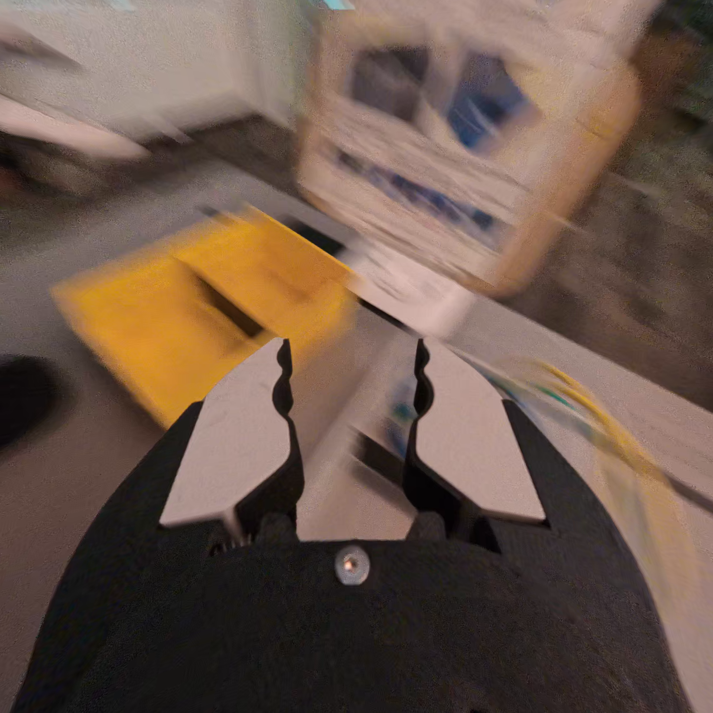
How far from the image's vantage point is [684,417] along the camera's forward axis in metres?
0.456

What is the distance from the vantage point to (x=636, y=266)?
202.4 centimetres

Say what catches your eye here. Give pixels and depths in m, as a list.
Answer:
- yellow bin (162,308): 0.442 m

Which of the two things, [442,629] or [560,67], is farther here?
[560,67]

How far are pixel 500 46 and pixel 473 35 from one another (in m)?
0.029

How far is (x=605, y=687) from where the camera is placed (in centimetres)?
3.8

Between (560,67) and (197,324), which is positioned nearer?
(560,67)

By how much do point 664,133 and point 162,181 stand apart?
5942 mm

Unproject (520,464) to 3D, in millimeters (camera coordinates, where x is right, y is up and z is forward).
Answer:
(39, -26, 72)

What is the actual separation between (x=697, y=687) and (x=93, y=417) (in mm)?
681

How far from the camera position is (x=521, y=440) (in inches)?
3.07

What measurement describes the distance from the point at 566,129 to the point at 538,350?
1.051 ft

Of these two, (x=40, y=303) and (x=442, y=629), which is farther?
(x=40, y=303)

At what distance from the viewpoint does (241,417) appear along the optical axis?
86 millimetres

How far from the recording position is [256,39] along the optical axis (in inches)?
98.63

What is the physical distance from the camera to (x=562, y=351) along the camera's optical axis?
512 mm

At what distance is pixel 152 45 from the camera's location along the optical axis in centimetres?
217.4

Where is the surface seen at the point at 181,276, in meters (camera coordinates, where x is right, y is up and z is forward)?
(-0.256, 0.116, 0.437)
